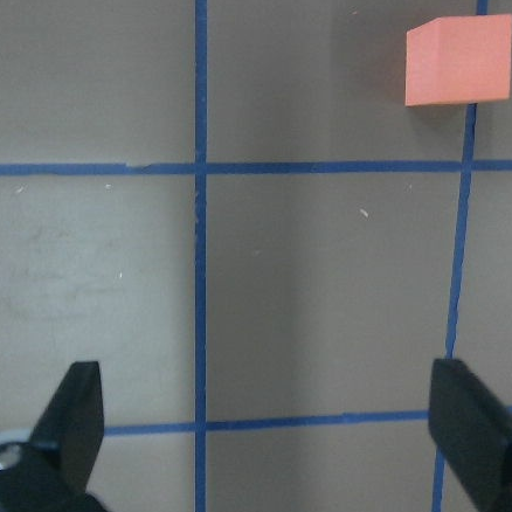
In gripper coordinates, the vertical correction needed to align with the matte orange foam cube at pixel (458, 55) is 0.121 meters up.
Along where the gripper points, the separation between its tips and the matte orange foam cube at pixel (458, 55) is 0.287 meters.
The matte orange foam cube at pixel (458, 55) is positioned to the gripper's right.
